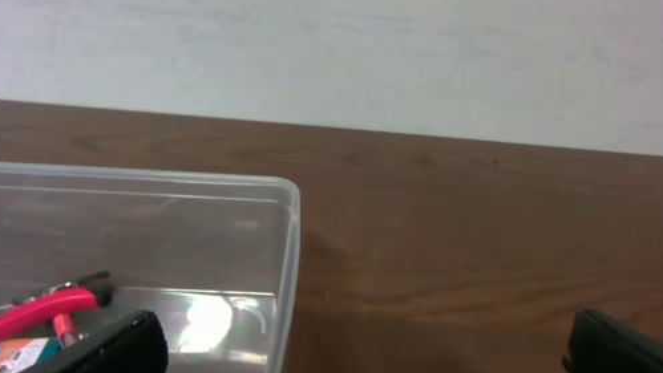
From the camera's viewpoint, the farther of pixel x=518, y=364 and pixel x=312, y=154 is pixel x=312, y=154.
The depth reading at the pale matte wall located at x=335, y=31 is 55.3cm.
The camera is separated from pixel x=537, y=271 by 37.2cm.
